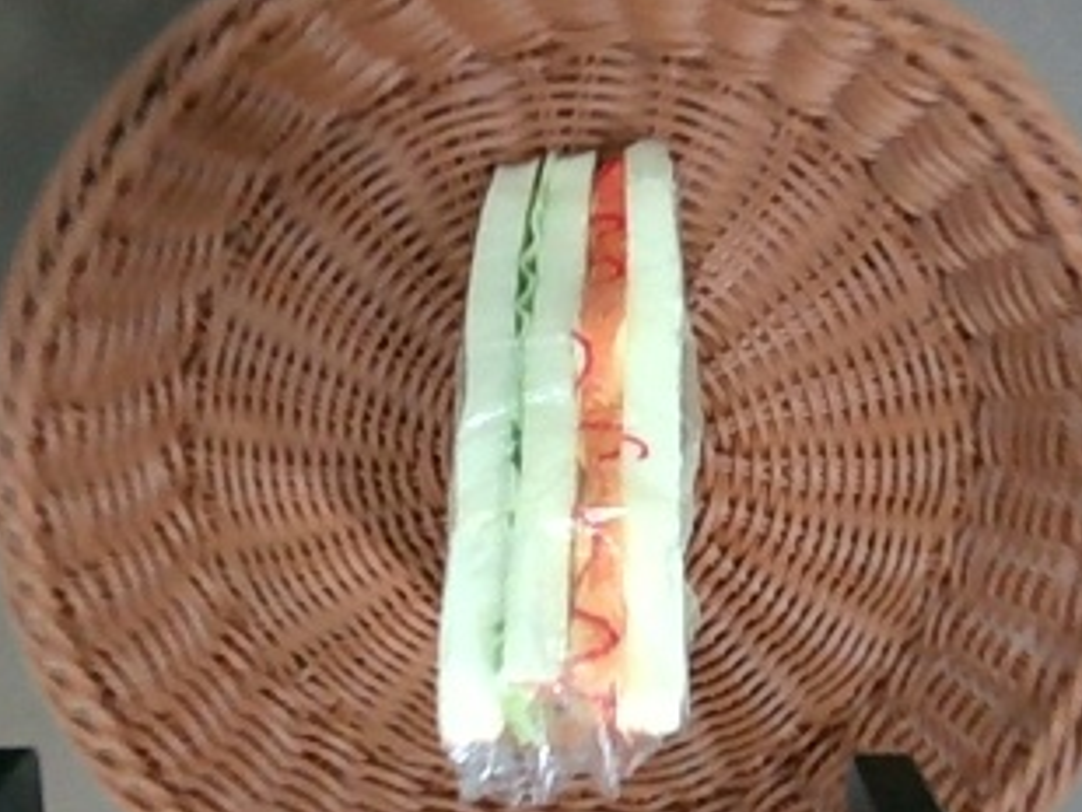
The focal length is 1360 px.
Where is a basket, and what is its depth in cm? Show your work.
Position in the image: (162, 530)
Endpoints: (94, 769), (1061, 124)
Apparent size = √((1061 − 94)² + (769 − 124)²) = 1162 px
Physical size ≈ 28.9 cm
Depth = focal length × physical size ÷ apparent size = 1360 × 28.9 ÷ 1162 = 33.8 cm
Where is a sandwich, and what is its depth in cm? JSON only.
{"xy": [565, 495], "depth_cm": 28.3}
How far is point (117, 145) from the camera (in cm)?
32.2
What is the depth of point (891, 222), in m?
0.357
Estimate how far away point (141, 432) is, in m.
0.365
